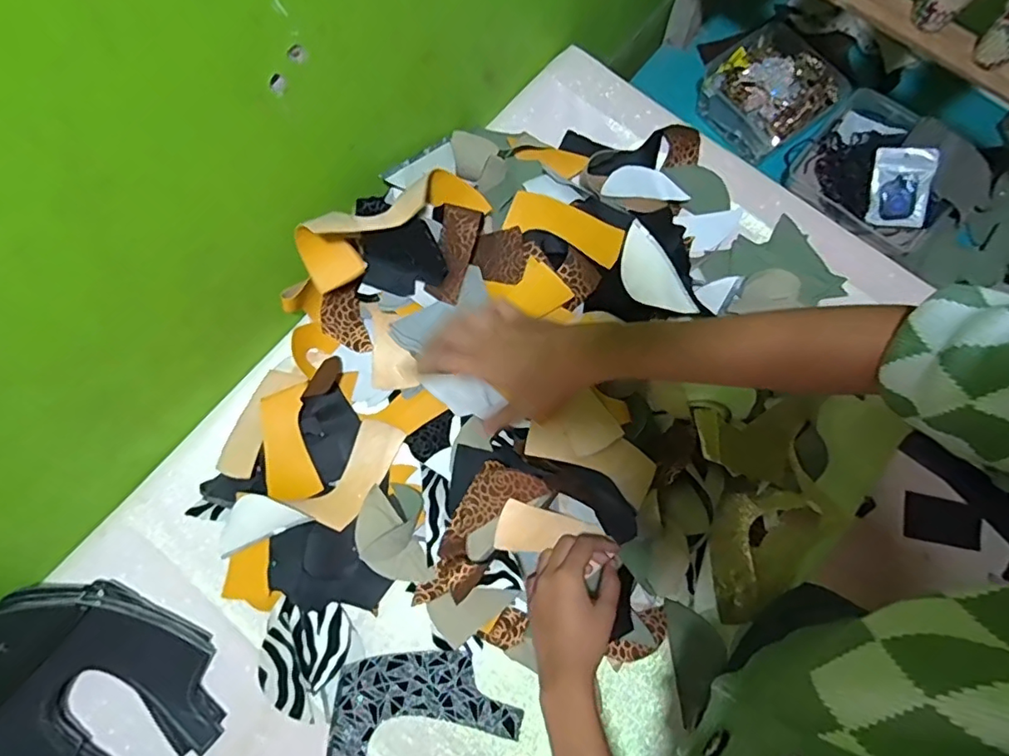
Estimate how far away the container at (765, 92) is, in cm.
81.6
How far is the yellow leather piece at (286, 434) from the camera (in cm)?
58.5
